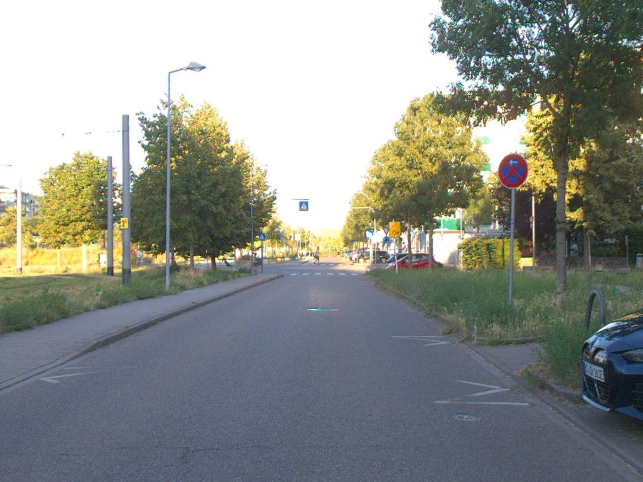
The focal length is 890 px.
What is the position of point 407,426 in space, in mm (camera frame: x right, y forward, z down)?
(746, 7684, 1535)

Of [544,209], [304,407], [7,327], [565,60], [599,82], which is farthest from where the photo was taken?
[544,209]

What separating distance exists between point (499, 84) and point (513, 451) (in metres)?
14.4

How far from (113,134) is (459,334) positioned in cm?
2349

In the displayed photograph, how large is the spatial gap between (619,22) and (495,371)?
471cm

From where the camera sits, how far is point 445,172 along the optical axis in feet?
135

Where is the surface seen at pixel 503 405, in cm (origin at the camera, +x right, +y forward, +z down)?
(182, 883, 157)

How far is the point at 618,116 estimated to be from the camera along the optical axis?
17610 mm

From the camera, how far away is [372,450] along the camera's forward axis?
6.66m

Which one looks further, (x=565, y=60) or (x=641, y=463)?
(x=565, y=60)

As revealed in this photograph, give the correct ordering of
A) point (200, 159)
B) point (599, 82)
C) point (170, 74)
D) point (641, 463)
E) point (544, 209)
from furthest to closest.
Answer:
point (544, 209) → point (200, 159) → point (170, 74) → point (599, 82) → point (641, 463)

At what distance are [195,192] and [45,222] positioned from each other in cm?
3376

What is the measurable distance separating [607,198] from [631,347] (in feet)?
127

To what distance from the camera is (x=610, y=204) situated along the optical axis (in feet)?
141

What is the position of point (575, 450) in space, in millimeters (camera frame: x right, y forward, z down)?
(1959, 6813, 1545)

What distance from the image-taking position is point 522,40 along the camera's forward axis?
17.4 metres

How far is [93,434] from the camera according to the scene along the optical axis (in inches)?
296

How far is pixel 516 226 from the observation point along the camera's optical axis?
5445 centimetres

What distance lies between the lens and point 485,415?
8292 millimetres

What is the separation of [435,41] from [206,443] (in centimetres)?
1373

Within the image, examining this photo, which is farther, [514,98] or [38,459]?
[514,98]

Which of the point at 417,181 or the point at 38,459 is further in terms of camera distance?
the point at 417,181

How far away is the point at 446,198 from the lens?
40809 millimetres
